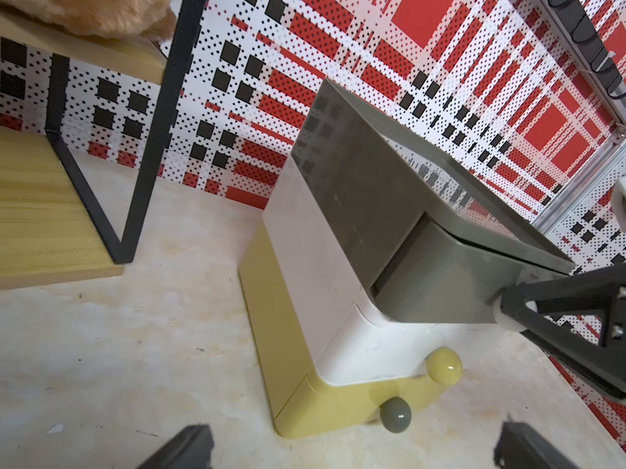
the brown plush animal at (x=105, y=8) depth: 14.5 centimetres
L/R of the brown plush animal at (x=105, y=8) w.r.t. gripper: Left
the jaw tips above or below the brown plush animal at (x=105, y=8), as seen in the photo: Below
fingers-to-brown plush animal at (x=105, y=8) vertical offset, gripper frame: 11.8 centimetres up
